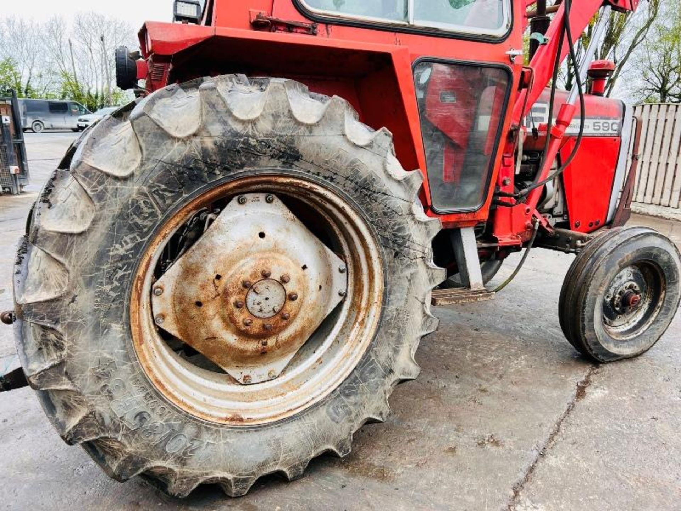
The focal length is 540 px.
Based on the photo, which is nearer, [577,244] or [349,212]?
[349,212]

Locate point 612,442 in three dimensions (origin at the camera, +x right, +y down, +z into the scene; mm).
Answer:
(1224, 844, 2424)

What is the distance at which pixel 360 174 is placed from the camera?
79.3 inches

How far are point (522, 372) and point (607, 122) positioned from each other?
187cm

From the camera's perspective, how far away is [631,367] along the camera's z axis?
3154mm

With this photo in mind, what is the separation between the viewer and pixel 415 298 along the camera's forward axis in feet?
7.25

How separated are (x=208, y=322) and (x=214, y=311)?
49 mm

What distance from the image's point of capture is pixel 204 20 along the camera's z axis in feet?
7.85

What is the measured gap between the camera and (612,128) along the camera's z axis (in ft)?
12.3

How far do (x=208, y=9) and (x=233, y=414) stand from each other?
169 centimetres

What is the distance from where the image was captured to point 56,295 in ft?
5.29

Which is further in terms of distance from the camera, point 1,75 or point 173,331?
point 1,75

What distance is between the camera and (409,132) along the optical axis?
2.50 meters

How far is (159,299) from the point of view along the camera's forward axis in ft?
6.29

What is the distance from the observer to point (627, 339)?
3170 mm

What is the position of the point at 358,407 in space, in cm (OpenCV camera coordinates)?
(7, 62, 218)

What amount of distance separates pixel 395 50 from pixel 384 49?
0.21 feet

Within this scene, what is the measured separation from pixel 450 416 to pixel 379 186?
4.13 feet

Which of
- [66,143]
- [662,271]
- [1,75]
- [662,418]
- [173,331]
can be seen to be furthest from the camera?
[1,75]

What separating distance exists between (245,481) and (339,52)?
1.69m

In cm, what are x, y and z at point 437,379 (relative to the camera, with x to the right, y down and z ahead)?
(54, 69, 300)

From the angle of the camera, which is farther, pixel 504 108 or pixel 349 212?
pixel 504 108

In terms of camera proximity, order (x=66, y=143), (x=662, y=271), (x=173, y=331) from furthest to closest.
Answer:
(x=66, y=143)
(x=662, y=271)
(x=173, y=331)
